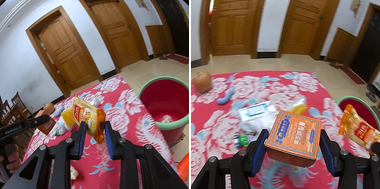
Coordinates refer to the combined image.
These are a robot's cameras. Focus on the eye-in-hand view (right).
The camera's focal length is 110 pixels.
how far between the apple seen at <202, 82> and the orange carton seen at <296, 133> approximately 0.33 m
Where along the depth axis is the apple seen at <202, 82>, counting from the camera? approximately 0.26 m
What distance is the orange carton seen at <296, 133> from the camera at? approximately 0.10 m
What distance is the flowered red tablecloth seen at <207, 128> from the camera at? approximately 0.21 m
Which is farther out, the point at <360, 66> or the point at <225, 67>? the point at <360, 66>
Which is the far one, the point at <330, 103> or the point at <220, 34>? the point at <220, 34>
